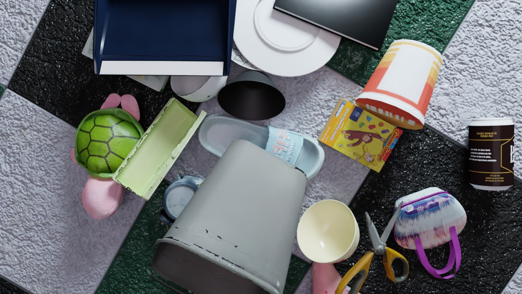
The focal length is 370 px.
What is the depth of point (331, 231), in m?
0.669
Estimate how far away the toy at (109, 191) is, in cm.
70.7
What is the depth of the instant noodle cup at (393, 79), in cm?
66.6
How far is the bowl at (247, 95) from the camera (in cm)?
69.1
